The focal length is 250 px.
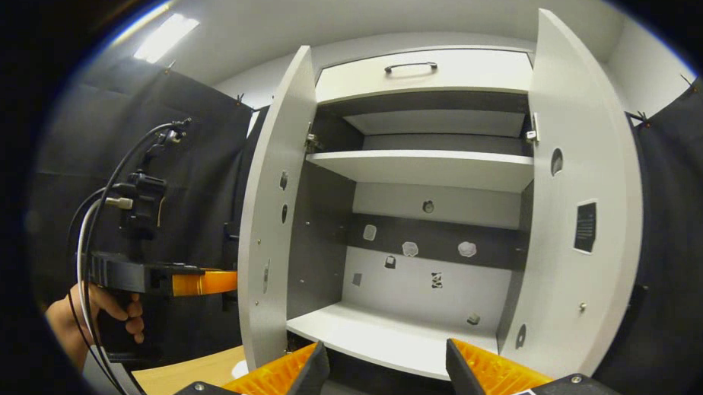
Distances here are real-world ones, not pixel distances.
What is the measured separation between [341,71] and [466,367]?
71.0 centimetres

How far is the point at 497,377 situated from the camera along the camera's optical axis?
0.213 ft

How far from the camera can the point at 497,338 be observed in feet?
1.390

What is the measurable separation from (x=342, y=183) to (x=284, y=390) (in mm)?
681

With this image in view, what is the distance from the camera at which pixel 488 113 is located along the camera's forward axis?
1.546 ft

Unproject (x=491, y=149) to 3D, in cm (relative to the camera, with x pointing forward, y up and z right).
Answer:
(59.0, 16.7, 38.0)

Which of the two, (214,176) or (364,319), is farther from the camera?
(214,176)

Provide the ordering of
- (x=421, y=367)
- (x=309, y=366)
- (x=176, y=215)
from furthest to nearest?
(x=176, y=215) → (x=421, y=367) → (x=309, y=366)

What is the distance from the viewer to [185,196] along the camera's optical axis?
36.86 inches

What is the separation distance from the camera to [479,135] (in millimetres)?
612

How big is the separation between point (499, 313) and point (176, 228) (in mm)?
1295

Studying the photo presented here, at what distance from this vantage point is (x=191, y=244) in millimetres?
886

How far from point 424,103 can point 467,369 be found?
21.76 inches

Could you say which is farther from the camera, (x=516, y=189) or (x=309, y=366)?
(x=516, y=189)

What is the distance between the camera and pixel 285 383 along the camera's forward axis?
79mm

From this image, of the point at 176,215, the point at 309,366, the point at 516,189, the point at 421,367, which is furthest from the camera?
the point at 176,215

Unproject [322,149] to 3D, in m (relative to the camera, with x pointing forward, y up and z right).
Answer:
(0.634, 0.145, -0.077)

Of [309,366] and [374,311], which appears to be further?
[374,311]

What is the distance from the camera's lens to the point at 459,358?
93mm

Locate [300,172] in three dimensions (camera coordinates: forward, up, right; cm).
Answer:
(58.1, 7.1, -12.3)

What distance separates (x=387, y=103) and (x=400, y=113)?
6.1cm

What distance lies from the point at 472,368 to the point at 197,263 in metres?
1.100

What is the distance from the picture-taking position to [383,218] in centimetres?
73.3
